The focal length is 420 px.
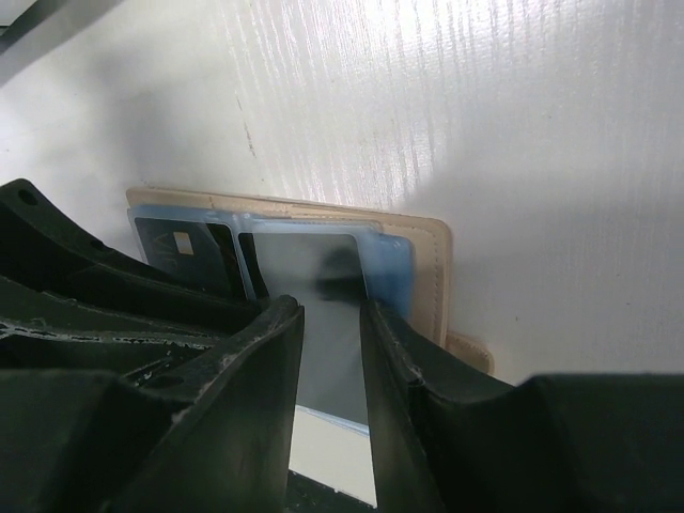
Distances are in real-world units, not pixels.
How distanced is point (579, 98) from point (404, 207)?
55 mm

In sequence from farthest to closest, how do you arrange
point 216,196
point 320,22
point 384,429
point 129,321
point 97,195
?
point 97,195
point 216,196
point 129,321
point 320,22
point 384,429

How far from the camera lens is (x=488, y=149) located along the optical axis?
112mm

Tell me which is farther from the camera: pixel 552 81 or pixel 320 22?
pixel 320 22

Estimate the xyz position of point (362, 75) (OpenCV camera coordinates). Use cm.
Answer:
(0.7, -5.2, 12.2)

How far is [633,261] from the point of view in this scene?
0.345 ft

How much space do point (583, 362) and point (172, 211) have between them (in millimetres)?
171

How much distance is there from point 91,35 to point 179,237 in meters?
0.093

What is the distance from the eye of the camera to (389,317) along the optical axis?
4.57 inches

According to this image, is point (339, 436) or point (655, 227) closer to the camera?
point (655, 227)

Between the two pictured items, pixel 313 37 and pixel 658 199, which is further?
pixel 313 37

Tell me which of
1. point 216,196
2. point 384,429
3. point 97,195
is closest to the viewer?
point 384,429

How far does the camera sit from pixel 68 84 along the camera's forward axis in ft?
0.659

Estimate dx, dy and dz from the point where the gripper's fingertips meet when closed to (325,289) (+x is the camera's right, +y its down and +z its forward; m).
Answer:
(-0.003, -0.005, 0.011)

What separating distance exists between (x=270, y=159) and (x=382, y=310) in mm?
71

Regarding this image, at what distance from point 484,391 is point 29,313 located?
14.2cm

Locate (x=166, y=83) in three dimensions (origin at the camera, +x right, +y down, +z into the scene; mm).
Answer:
(-69, -68, 166)

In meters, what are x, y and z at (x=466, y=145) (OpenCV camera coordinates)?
(0.035, -0.030, 0.115)

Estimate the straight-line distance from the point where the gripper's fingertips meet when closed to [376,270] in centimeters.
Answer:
2.0

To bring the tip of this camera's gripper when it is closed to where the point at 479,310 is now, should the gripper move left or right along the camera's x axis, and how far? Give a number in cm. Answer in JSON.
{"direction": "right", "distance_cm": 4.8}

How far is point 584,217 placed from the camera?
107 millimetres

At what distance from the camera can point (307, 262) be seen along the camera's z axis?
16.0cm

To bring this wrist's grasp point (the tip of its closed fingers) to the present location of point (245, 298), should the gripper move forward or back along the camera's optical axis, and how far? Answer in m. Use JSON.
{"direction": "forward", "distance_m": 0.038}

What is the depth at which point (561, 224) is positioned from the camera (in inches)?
4.36

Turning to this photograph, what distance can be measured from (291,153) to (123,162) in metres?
0.106

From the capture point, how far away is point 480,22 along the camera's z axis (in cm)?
10.1

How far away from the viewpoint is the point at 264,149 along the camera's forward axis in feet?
0.505
